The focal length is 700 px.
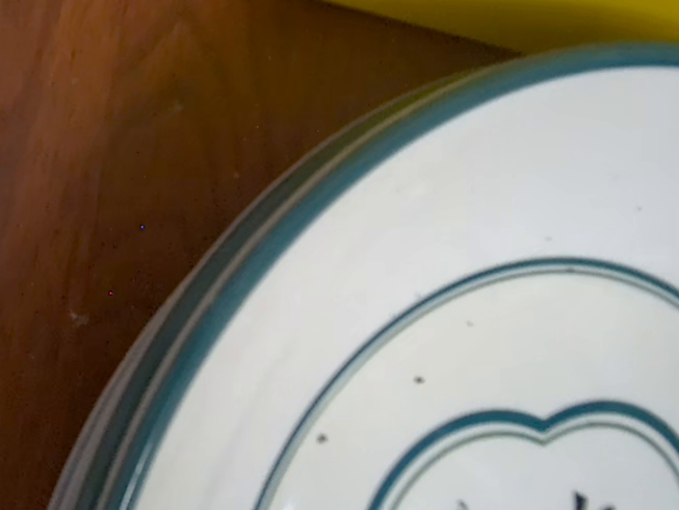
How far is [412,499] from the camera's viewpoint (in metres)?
0.147

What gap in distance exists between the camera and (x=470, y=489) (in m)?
0.155

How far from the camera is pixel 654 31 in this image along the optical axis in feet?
0.506

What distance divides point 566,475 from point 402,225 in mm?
70

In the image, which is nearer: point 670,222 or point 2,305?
point 2,305

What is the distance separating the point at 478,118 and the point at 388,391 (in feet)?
0.154

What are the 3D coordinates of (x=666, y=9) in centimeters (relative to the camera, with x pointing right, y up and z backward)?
(5.0, 3.9, -14.2)

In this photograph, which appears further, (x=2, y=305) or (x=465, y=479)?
(x=465, y=479)

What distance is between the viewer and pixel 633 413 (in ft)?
0.577

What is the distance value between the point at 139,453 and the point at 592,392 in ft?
0.345

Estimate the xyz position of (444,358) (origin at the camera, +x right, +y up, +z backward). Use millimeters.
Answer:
(17, -18, -145)

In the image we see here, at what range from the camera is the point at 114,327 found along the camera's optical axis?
4.82 inches

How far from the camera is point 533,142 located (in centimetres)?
13.7

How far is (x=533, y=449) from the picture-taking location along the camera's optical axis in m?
0.163

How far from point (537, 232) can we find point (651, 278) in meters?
0.033

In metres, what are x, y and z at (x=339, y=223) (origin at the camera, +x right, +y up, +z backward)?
(-0.001, 0.005, -0.116)

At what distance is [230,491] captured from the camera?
11.7cm

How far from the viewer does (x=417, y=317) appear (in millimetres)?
138
